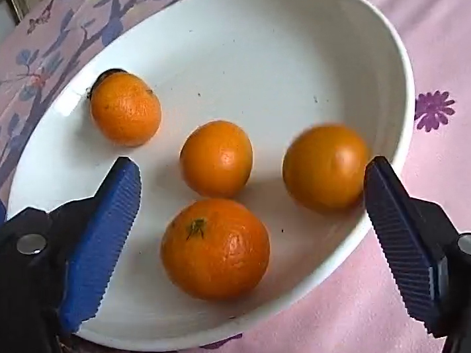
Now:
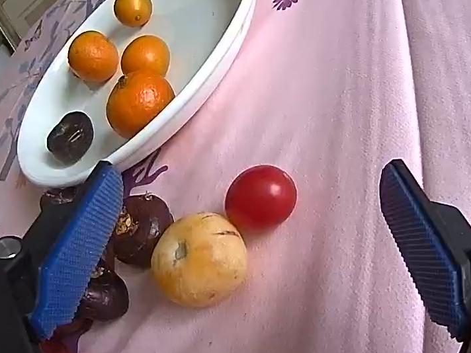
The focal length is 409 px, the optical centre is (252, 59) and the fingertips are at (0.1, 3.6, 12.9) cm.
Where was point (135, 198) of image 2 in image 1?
out of view
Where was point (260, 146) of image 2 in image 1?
[396, 350]
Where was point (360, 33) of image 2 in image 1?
out of view
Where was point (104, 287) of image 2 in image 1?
out of view
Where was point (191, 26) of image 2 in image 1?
[283, 108]
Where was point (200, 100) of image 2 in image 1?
[320, 273]
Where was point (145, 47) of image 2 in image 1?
[221, 145]
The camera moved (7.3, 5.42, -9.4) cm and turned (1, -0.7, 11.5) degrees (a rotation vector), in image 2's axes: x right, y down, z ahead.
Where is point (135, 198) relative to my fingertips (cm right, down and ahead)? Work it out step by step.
Same point in image 1: out of view, so can't triangulate
Estimated depth ≈ 20.9 cm
Right of the camera ≈ -6.5 cm
Down from the camera ≈ 7.6 cm
From the fingertips = (right, down, depth) − fingertips = (-6.5, 7.6, 20.9) − (0.1, 3.6, 12.9) = (-6.6, 4.0, 8.0) cm
Between the fingers? no
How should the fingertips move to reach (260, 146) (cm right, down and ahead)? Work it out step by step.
Same point in image 1: (396, 350)
Lens distortion: too large to triangulate
Estimated depth ≈ 21.1 cm
Right of the camera = (x − centre x) × depth ÷ focal length = (260 − 252) × 21.1 ÷ 409 = 0.4 cm
Down from the camera = (y − centre y) × depth ÷ focal length = (146 − 59) × 21.1 ÷ 409 = 4.5 cm
From the fingertips = (right, down, depth) − fingertips = (0.4, 4.5, 21.1) − (0.1, 3.6, 12.9) = (0.3, 0.9, 8.2) cm
Between the fingers? no
